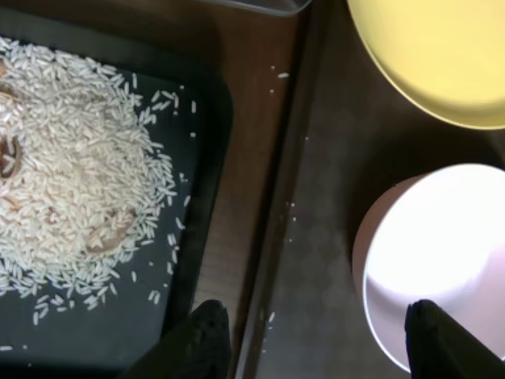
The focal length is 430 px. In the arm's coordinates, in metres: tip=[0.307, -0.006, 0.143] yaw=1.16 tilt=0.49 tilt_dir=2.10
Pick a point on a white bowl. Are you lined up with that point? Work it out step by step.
White bowl: pixel (453, 248)
Spot straight below the gripper: (231, 215)
Gap right in the picture ≈ 0.141 m
Gap up in the picture ≈ -0.026 m
Picture right, in the arm's axes = (cos(yaw), sin(yaw)) = (cos(1.16), sin(1.16)) = (0.399, 0.917)
Picture up, in the arm's axes = (-sin(yaw), cos(yaw)) = (-0.917, 0.399)
Move = gap right · picture right + gap up · picture up = 0.141 · (0.399, 0.917) + (-0.026) · (-0.917, 0.399) = (0.080, 0.119) m
New position = tip + move = (0.307, -0.006) + (0.080, 0.119) = (0.387, 0.113) m
Length of the move = √(0.080² + 0.119²) = 0.143 m
Lined up (within 0.02 m)? 0.143 ≥ 0.02, so no
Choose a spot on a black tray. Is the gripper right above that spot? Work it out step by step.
Black tray: pixel (84, 344)
Spot straight below the gripper: (231, 215)
Gap right in the picture ≈ -0.076 m
Gap up in the picture ≈ -0.065 m
Picture right, in the arm's axes = (cos(yaw), sin(yaw)) = (cos(1.16), sin(1.16)) = (0.399, 0.917)
Picture up, in the arm's axes = (-sin(yaw), cos(yaw)) = (-0.917, 0.399)
Move = gap right · picture right + gap up · picture up = -0.076 · (0.399, 0.917) + (-0.065) · (-0.917, 0.399) = (0.029, -0.096) m
New position = tip + move = (0.307, -0.006) + (0.029, -0.096) = (0.336, -0.102) m
Length of the move = √(0.029² + (-0.096)²) = 0.100 m
Lined up (within 0.02 m)? 0.100 ≥ 0.02, so no
